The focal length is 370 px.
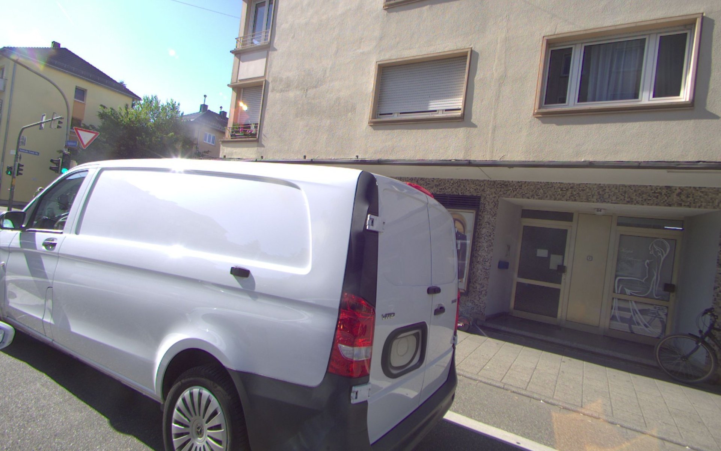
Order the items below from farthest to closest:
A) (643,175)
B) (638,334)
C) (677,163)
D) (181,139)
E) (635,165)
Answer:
(181,139), (638,334), (635,165), (643,175), (677,163)

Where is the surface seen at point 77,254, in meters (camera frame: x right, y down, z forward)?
(-2.18, 0.14, 2.84)

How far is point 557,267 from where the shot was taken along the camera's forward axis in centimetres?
796

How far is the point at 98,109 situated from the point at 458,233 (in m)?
43.9

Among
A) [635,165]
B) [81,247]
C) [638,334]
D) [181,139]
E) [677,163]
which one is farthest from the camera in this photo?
[181,139]

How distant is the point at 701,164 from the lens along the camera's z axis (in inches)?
194

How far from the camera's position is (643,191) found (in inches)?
243

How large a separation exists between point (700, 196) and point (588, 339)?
3.12 metres

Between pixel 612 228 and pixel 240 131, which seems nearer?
pixel 612 228

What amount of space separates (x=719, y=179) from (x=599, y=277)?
9.08ft

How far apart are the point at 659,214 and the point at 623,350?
8.18 ft

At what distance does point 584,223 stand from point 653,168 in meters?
2.60

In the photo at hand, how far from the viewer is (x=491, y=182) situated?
7.42m

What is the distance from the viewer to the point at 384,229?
5.26 ft

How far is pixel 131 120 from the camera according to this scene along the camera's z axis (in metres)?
31.4

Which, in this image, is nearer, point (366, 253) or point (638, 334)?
point (366, 253)

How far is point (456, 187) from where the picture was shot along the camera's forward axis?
7.81m

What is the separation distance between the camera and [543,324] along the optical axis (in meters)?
7.86

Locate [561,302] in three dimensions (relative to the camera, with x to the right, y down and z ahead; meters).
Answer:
(4.22, 1.36, 7.83)

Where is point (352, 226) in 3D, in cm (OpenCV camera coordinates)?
(-4, -4, 173)

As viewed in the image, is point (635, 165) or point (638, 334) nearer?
point (635, 165)

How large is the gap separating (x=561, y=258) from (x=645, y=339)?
2.02 meters

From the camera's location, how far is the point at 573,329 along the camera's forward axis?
25.2 ft
